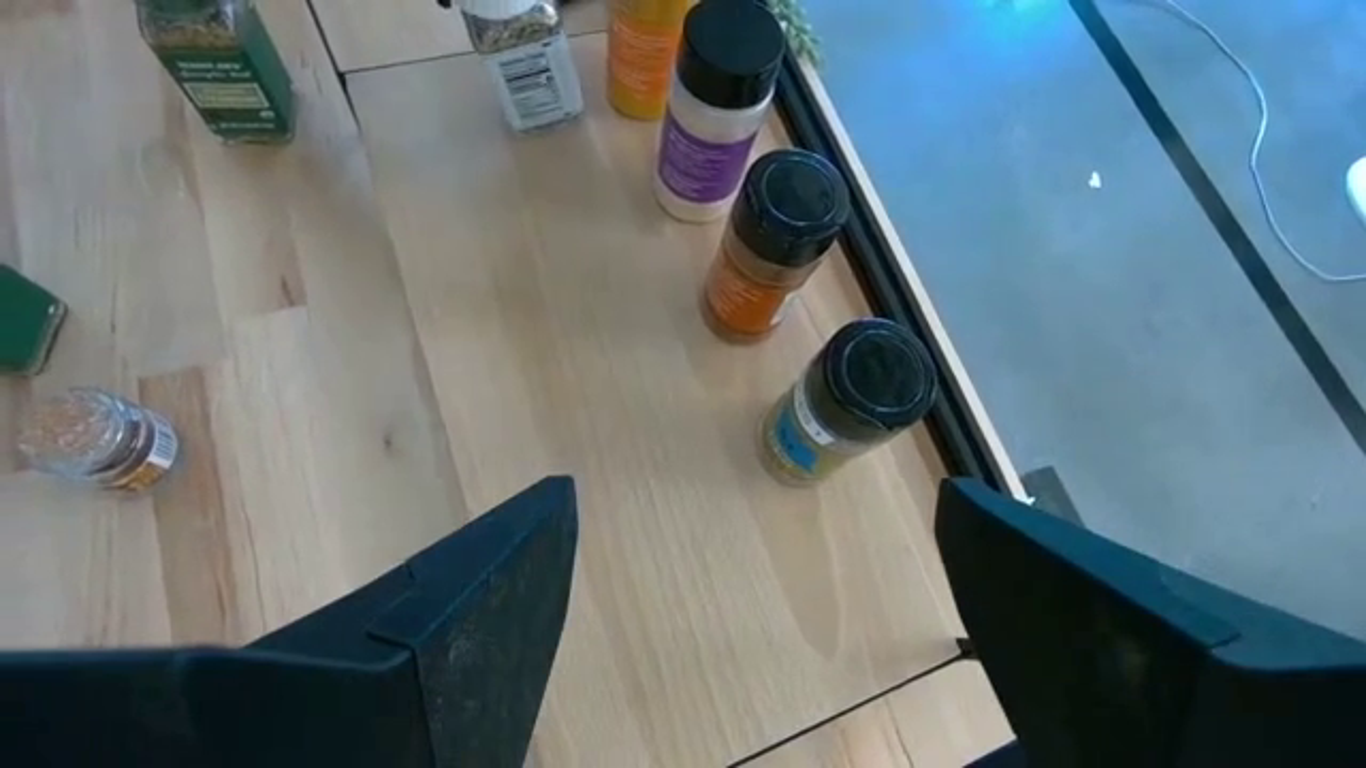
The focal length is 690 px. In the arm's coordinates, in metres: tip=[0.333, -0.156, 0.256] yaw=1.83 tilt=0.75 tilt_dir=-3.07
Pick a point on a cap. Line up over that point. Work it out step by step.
Cap: at (733, 45)
Where the gripper would land: (635, 607)
Offset right in the image: about 0.023 m
Offset up in the image: about 0.214 m
Image right, in the arm's axes = (cos(yaw), sin(yaw)) = (cos(1.83), sin(1.83)) = (-0.256, 0.967)
Image up, in the arm's axes = (-sin(yaw), cos(yaw)) = (-0.967, -0.256)
Move = offset right * image right + offset up * image up = 0.023 * (-0.256, 0.967) + 0.214 * (-0.967, -0.256) = (-0.213, -0.033) m
New position = tip + move = (0.333, -0.156) + (-0.213, -0.033) = (0.120, -0.189) m
Length of the move = sqrt((-0.213)^2 + (-0.033)^2) = 0.216 m
Lined up to begin with (within 0.02 m)? 0.216 >= 0.02, so no
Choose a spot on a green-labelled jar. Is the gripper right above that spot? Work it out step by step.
Green-labelled jar: at (205, 35)
Where the gripper would land: (635, 607)
Offset right in the image: about -0.222 m
Offset up in the image: about 0.260 m
Image right, in the arm's axes = (cos(yaw), sin(yaw)) = (cos(1.83), sin(1.83)) = (-0.256, 0.967)
Image up, in the arm's axes = (-sin(yaw), cos(yaw)) = (-0.967, -0.256)
Move = offset right * image right + offset up * image up = -0.222 * (-0.256, 0.967) + 0.260 * (-0.967, -0.256) = (-0.195, -0.281) m
New position = tip + move = (0.333, -0.156) + (-0.195, -0.281) = (0.138, -0.437) m
Length of the move = sqrt((-0.195)^2 + (-0.281)^2) = 0.342 m
Lined up (within 0.02 m)? 0.342 >= 0.02, so no
